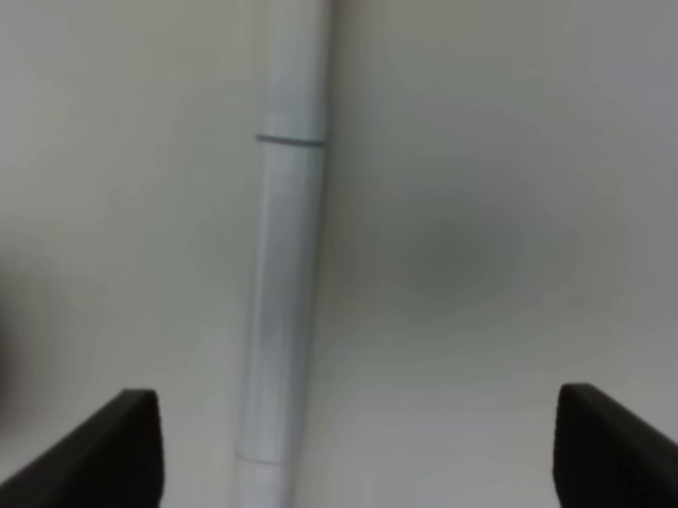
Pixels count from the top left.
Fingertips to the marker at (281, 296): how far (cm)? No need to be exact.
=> 5
